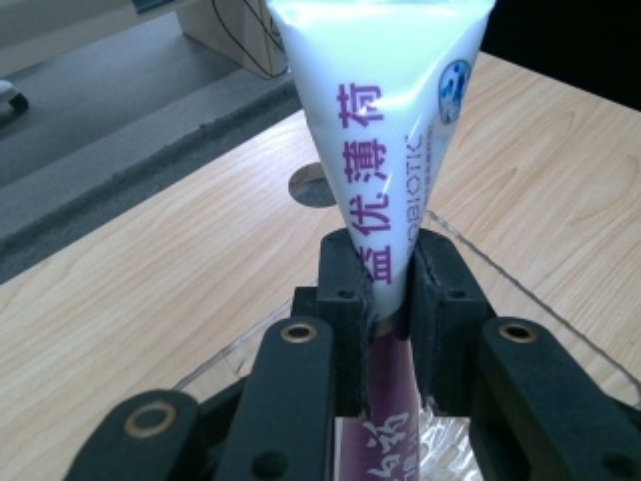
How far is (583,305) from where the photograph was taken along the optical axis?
247 mm

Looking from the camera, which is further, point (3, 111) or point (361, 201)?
point (3, 111)

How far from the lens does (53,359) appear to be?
252 mm

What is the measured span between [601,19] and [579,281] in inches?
41.51

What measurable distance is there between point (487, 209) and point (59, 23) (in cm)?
116.1

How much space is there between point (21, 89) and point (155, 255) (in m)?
1.73

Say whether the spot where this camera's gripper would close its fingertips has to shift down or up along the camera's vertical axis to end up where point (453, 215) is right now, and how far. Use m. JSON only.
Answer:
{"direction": "up", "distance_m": 0.025}

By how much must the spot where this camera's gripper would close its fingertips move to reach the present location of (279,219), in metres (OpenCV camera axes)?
(-0.043, -0.022, 0.196)

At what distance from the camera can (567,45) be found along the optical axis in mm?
1091

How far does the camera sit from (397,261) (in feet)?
0.29

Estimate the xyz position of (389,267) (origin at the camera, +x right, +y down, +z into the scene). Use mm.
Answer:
(14, 6, 90)

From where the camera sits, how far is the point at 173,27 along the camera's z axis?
1862mm

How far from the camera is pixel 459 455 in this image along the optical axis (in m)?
0.20

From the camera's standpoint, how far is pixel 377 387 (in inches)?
3.75

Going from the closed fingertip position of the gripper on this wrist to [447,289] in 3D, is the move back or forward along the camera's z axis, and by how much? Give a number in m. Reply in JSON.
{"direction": "back", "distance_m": 0.034}

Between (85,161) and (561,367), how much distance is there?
1.48 m

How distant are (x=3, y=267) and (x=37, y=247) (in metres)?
0.08

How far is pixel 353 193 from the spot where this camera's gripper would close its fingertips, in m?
0.04

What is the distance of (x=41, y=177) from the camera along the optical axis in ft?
4.21

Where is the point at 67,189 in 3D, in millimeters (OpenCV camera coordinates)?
(-710, -144, 1244)

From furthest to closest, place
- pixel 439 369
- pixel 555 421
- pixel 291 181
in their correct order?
1. pixel 291 181
2. pixel 439 369
3. pixel 555 421

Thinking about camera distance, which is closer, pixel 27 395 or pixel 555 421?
pixel 555 421

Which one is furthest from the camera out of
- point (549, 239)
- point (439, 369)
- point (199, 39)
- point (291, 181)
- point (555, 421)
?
point (199, 39)

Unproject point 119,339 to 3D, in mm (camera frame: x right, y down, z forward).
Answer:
(-117, 58, 257)

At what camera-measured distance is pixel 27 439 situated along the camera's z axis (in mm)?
225

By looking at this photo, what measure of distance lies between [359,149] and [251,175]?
269mm

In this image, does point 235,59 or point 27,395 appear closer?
point 27,395
